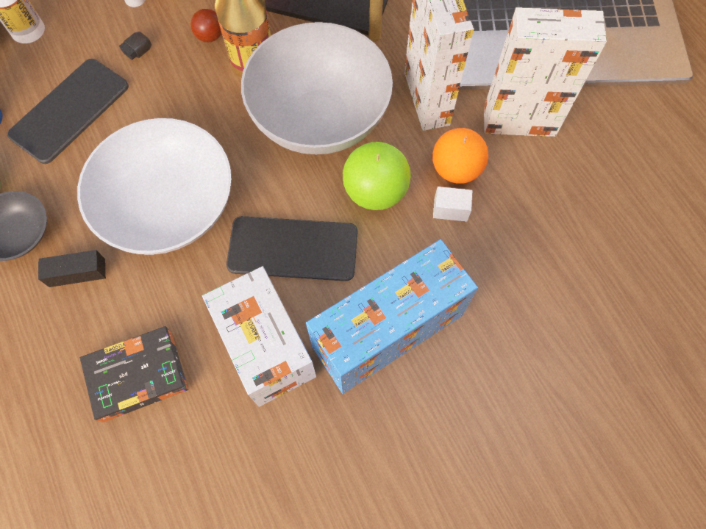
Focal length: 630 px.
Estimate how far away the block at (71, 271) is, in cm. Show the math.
Actual span ≈ 3.3 cm
Edges: (69, 254), (73, 282)
Span in pixels = √((73 − 69)² + (282 − 254)²) = 28 px
Distance from the camera = focal length × actual span ÷ span in pixels = 630 × 3.3 ÷ 28 = 74.2 cm
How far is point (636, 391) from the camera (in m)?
0.70
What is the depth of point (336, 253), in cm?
74.8
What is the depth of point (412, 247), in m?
0.76
